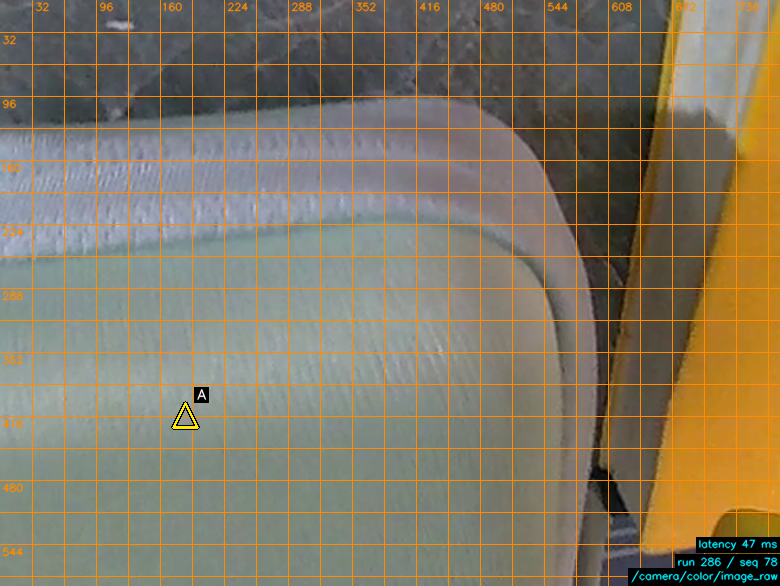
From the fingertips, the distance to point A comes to 0.040 m.
